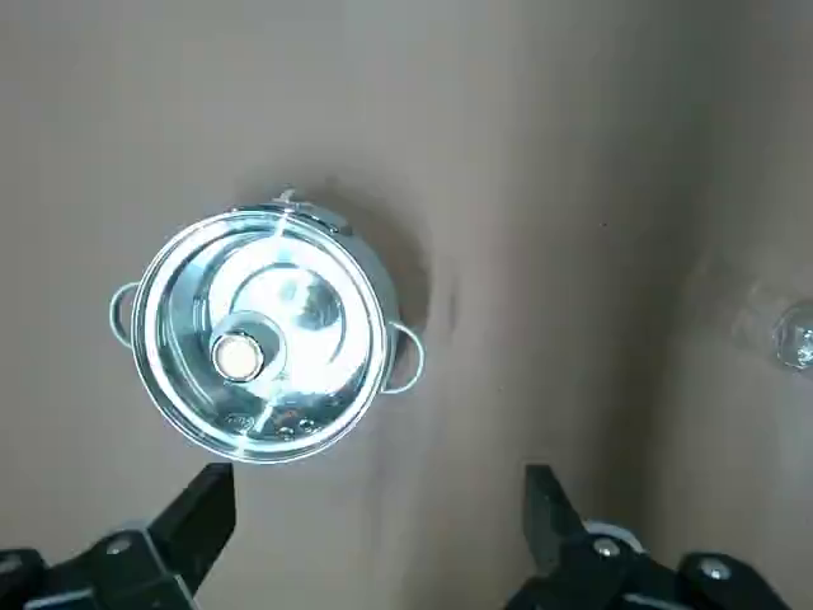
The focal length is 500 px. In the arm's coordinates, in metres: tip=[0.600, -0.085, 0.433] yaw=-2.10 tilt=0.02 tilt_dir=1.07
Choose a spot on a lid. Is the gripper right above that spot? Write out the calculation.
Lid: pixel (261, 331)
Where the gripper would land: (415, 307)
Offset right in the image ≈ -0.130 m
Offset up in the image ≈ -0.001 m
Image right, in the arm's axes = (cos(yaw), sin(yaw)) = (cos(-2.10), sin(-2.10)) = (-0.505, -0.863)
Image up, in the arm's axes = (-sin(yaw), cos(yaw)) = (0.863, -0.505)
Move = offset right × image right + offset up × image up = -0.130 × (-0.505, -0.863) + (-0.001) × (0.863, -0.505) = (0.065, 0.113) m
New position = tip + move = (0.600, -0.085) + (0.065, 0.113) = (0.665, 0.028) m
Distance to move = √(0.065² + 0.113²) = 0.130 m
Lined up (within 0.02 m)? 0.130 ≥ 0.02, so no
